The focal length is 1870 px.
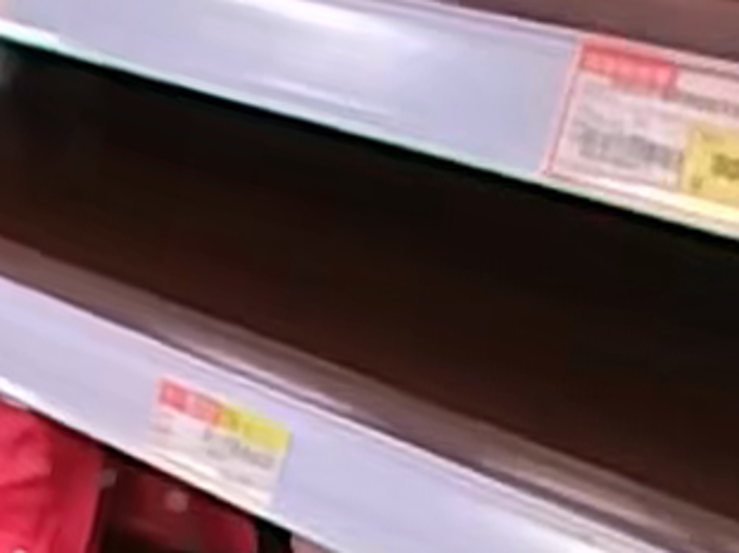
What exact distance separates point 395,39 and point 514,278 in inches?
5.63

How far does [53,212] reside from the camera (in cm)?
87.2

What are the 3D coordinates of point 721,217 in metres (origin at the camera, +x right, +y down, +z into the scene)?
(0.086, -0.015, 0.467)

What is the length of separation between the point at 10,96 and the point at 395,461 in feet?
1.249

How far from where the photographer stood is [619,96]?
1.613 feet

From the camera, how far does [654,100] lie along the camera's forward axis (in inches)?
19.11

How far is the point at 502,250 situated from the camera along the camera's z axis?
640mm

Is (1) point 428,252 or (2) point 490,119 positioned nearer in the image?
(2) point 490,119

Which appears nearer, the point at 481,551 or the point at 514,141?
the point at 514,141

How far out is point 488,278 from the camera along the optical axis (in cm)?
66.7

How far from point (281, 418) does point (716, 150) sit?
0.196 m

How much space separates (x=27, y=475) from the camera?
2.560ft

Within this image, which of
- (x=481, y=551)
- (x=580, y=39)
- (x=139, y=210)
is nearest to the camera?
(x=580, y=39)

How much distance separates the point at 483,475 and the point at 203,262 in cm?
26.9

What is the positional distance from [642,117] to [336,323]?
0.899 ft

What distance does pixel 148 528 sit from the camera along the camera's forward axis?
866 millimetres

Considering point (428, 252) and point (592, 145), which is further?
point (428, 252)

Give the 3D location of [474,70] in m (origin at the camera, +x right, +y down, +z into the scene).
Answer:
(0.029, -0.058, 0.526)

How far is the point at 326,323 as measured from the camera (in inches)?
29.34

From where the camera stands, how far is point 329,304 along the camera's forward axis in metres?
0.744

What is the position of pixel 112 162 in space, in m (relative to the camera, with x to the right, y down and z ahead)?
(-0.115, -0.051, 0.832)

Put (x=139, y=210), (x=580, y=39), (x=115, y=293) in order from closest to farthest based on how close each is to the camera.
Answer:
1. (x=580, y=39)
2. (x=115, y=293)
3. (x=139, y=210)
